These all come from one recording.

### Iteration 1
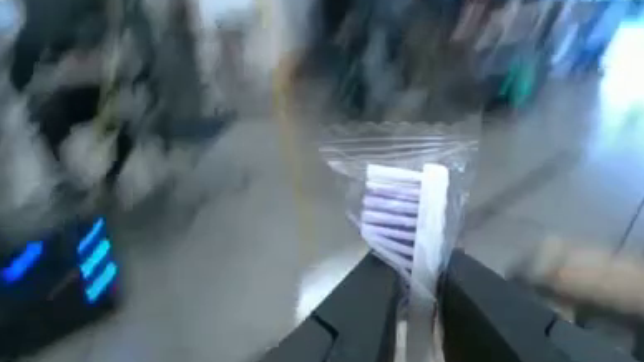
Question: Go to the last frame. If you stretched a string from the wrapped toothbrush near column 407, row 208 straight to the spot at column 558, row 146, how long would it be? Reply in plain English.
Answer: Straight-line distance, the wrapped toothbrush near column 407, row 208 to the spot at column 558, row 146: 4.25 metres.

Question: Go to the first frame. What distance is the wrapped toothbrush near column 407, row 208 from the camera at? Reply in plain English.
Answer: The camera is separated from the wrapped toothbrush near column 407, row 208 by 0.10 metres.


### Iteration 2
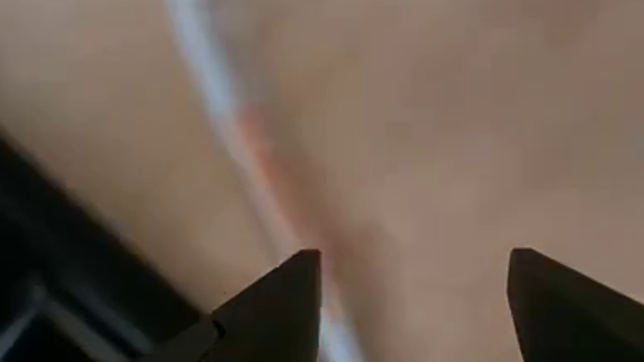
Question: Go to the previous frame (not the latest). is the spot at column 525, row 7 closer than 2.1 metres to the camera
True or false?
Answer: False

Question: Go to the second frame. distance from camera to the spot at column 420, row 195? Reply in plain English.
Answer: In camera coordinates, the spot at column 420, row 195 has a depth of 0.14 metres.

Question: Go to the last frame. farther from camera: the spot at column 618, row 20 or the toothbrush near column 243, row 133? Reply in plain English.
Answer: Between the spot at column 618, row 20 and the toothbrush near column 243, row 133, the more distant from the lens is the toothbrush near column 243, row 133.

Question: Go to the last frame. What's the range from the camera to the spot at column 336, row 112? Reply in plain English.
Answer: From where the picture was taken, the spot at column 336, row 112 is about 0.13 metres away.

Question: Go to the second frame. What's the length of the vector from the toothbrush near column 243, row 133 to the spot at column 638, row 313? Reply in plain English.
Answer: The real-world distance between the toothbrush near column 243, row 133 and the spot at column 638, row 313 is approximately 0.10 metres.

